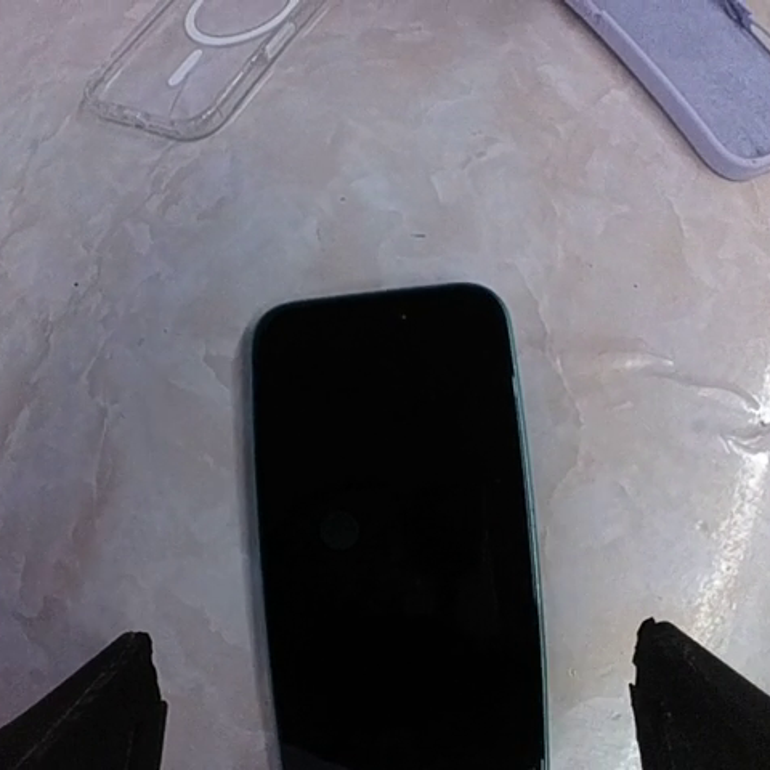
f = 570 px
forward distance from the jaw tips along the tool axis to the phone case at 741,100	13.6 cm.
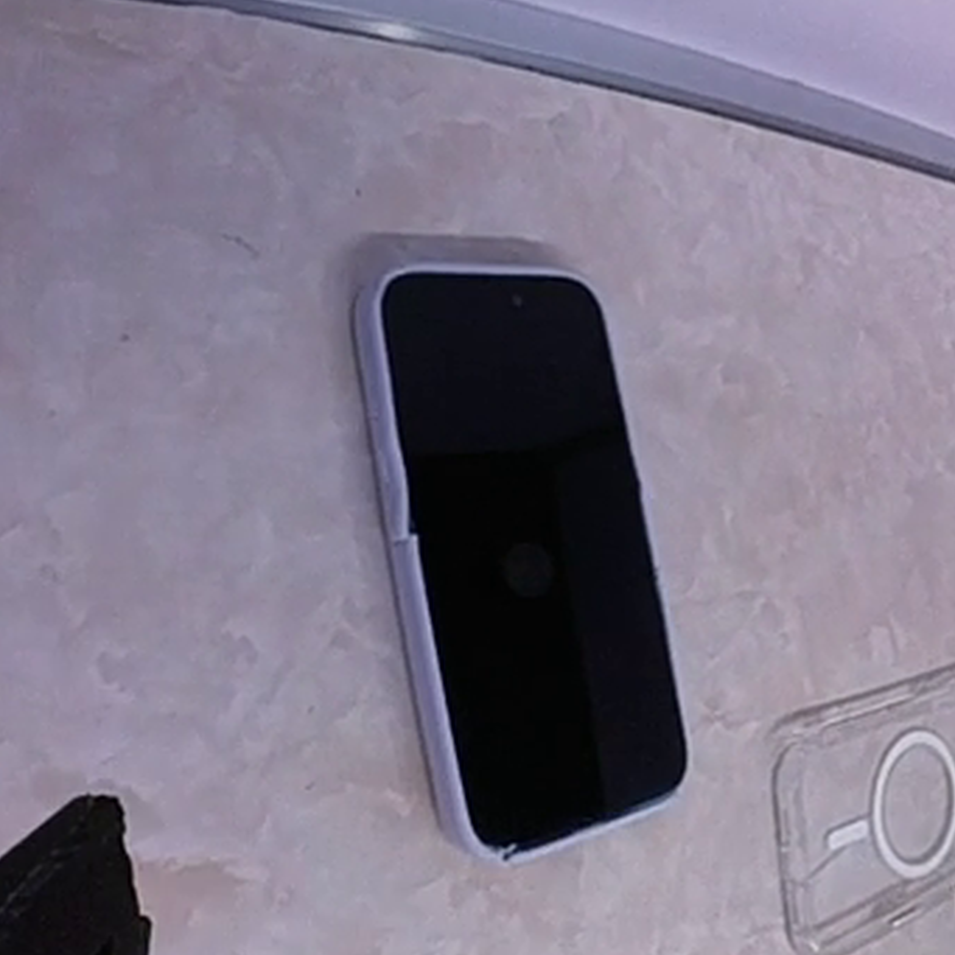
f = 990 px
forward distance from the jaw tips along the tool axis to the phone case at 371,329	15.8 cm.
